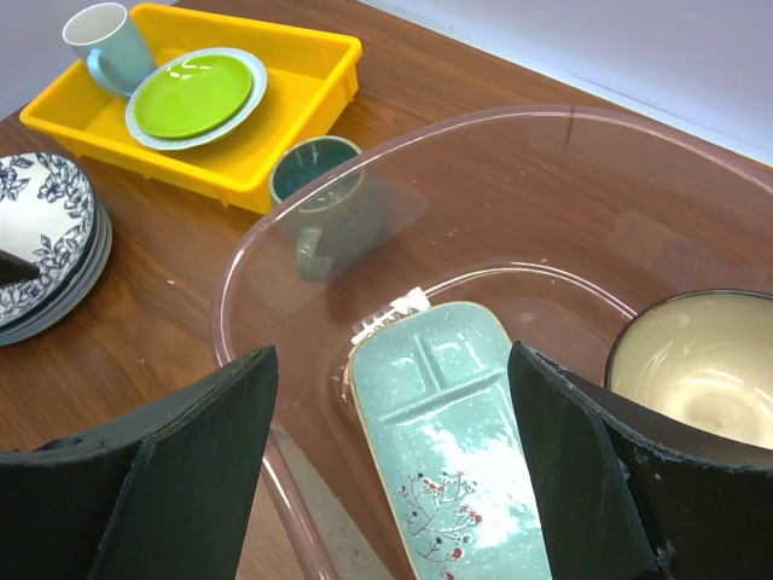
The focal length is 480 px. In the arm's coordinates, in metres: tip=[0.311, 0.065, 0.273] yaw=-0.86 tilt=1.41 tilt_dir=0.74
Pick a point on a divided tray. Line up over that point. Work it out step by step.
Divided tray: pixel (453, 459)
Spot straight below the gripper: (439, 483)
Error right in the picture: about 0.012 m
Error up in the picture: about 0.017 m
Picture right, in the arm's axes = (cos(yaw), sin(yaw)) = (cos(-0.86), sin(-0.86)) = (0.652, -0.758)
Picture up, in the arm's axes = (-sin(yaw), cos(yaw)) = (0.758, 0.652)
Move = error right * picture right + error up * picture up = 0.012 * (0.652, -0.758) + 0.017 * (0.758, 0.652) = (0.021, 0.002) m
Target = tip + move = (0.311, 0.065) + (0.021, 0.002) = (0.332, 0.067) m
Distance to move = sqrt(0.021^2 + 0.002^2) = 0.021 m
Lined up before moving (within 0.02 m)? 0.021 >= 0.02, so no
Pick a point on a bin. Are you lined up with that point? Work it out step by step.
Bin: pixel (507, 121)
Spot straight below the gripper: (439, 483)
Error right in the picture: about 0.066 m
Error up in the picture: about 0.213 m
Picture right, in the arm's axes = (cos(yaw), sin(yaw)) = (cos(-0.86), sin(-0.86)) = (0.652, -0.758)
Picture up, in the arm's axes = (-sin(yaw), cos(yaw)) = (0.758, 0.652)
Move = error right * picture right + error up * picture up = 0.066 * (0.652, -0.758) + 0.213 * (0.758, 0.652) = (0.204, 0.089) m
Target = tip + move = (0.311, 0.065) + (0.204, 0.089) = (0.515, 0.154) m
Distance to move = sqrt(0.204^2 + 0.089^2) = 0.223 m
Lined up (within 0.02 m)? 0.223 >= 0.02, so no
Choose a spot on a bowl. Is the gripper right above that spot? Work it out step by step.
Bowl: pixel (708, 370)
Spot straight below the gripper: (439, 483)
Error right in the picture: about 0.176 m
Error up in the picture: about 0.050 m
Picture right, in the arm's axes = (cos(yaw), sin(yaw)) = (cos(-0.86), sin(-0.86)) = (0.652, -0.758)
Picture up, in the arm's axes = (-sin(yaw), cos(yaw)) = (0.758, 0.652)
Move = error right * picture right + error up * picture up = 0.176 * (0.652, -0.758) + 0.050 * (0.758, 0.652) = (0.153, -0.101) m
Target = tip + move = (0.311, 0.065) + (0.153, -0.101) = (0.464, -0.036) m
Distance to move = sqrt(0.153^2 + (-0.101)^2) = 0.183 m
Lined up (within 0.02 m)? 0.183 >= 0.02, so no
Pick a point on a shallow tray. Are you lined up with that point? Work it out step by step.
Shallow tray: pixel (308, 121)
Spot straight below the gripper: (439, 483)
Error right in the picture: about -0.121 m
Error up in the picture: about 0.358 m
Picture right, in the arm's axes = (cos(yaw), sin(yaw)) = (cos(-0.86), sin(-0.86)) = (0.652, -0.758)
Picture up, in the arm's axes = (-sin(yaw), cos(yaw)) = (0.758, 0.652)
Move = error right * picture right + error up * picture up = -0.121 * (0.652, -0.758) + 0.358 * (0.758, 0.652) = (0.192, 0.325) m
Target = tip + move = (0.311, 0.065) + (0.192, 0.325) = (0.503, 0.390) m
Distance to move = sqrt(0.192^2 + 0.325^2) = 0.377 m
Lined up (within 0.02 m)? 0.377 >= 0.02, so no
